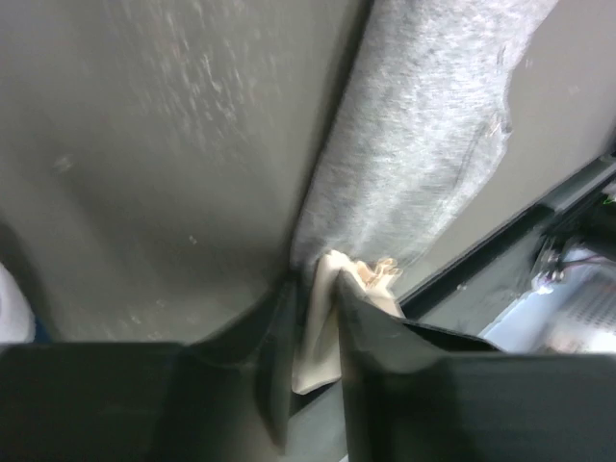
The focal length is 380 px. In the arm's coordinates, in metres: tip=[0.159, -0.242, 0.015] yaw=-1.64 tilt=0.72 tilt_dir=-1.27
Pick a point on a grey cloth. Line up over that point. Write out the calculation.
Grey cloth: at (422, 127)
Going straight down, the gripper lands at: (315, 279)
Error right in the image ≈ 0.039 m
Error up in the image ≈ 0.056 m
Image right, in the arm's axes = (cos(yaw), sin(yaw)) = (cos(-1.64), sin(-1.64)) = (-0.069, -0.998)
Image up, in the arm's axes = (-sin(yaw), cos(yaw)) = (0.998, -0.069)
Move = error right × image right + error up × image up = 0.039 × (-0.069, -0.998) + 0.056 × (0.998, -0.069) = (0.053, -0.043) m
Target = tip + move = (0.159, -0.242) + (0.053, -0.043) = (0.212, -0.285) m
Distance to move = √(0.053² + (-0.043)²) = 0.068 m
Lined up before the move (within 0.02 m)? 0.068 ≥ 0.02, so no
